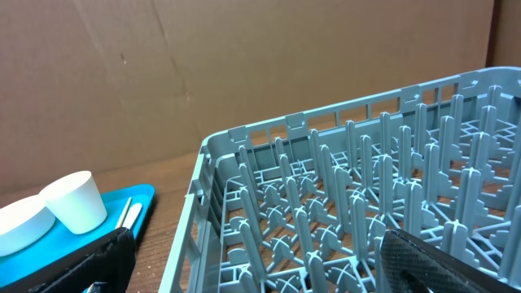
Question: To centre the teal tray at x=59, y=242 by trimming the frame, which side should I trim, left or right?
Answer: right

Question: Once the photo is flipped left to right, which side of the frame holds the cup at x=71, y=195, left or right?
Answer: right

